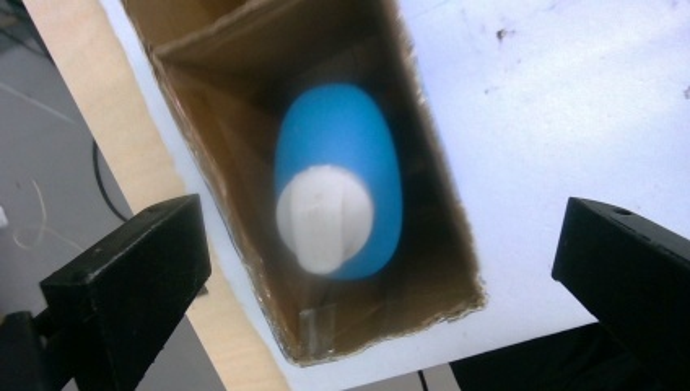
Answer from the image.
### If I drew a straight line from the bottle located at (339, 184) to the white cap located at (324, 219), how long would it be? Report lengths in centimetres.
1.2

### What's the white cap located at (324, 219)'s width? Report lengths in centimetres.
3.1

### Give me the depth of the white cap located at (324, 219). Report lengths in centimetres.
10.9

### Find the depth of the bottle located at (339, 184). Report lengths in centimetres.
11.2

